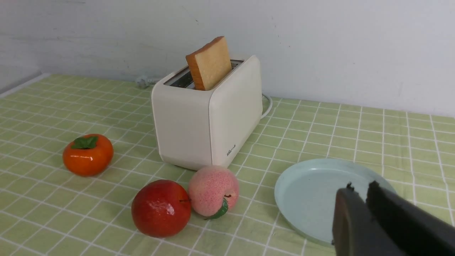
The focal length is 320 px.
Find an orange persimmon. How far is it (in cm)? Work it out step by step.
Location: (89, 151)
Edges: (82, 137), (95, 174)
Apparent span = √((95 − 82)² + (174 − 137)²) = 39 px
Real span ≈ 7.4 cm
Depth = focal length × real span / apparent span = 320 × 7.4 / 39 = 60.7 cm
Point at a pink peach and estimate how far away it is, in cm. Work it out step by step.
Location: (214, 182)
Edges: (189, 196), (238, 183)
Apparent span = √((238 − 189)² + (196 − 183)²) = 51 px
Real span ≈ 7.5 cm
Depth = focal length × real span / apparent span = 320 × 7.5 / 51 = 47.1 cm
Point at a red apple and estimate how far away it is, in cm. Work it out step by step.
Location: (161, 203)
Edges: (131, 213), (190, 203)
Apparent span = √((190 − 131)² + (213 − 203)²) = 60 px
Real span ≈ 8.1 cm
Depth = focal length × real span / apparent span = 320 × 8.1 / 60 = 43.2 cm
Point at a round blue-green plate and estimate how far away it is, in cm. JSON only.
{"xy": [310, 181], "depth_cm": 55.3}
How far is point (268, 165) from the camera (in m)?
0.604
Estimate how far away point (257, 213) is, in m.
0.504
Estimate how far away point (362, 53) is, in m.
0.703
